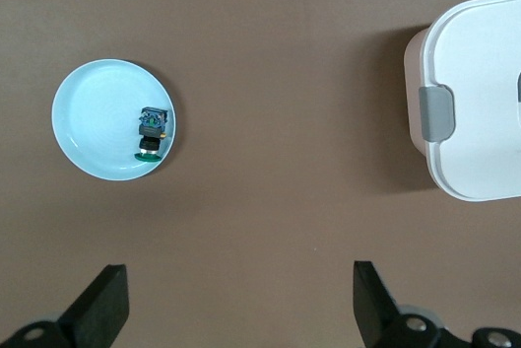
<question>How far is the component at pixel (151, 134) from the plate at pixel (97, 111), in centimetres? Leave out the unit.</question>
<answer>10.0</answer>
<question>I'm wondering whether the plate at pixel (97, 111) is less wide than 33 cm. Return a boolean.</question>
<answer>True</answer>
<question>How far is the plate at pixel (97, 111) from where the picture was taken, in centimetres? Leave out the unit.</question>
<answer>58.6</answer>
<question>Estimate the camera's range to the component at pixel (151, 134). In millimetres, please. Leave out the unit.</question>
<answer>561</answer>
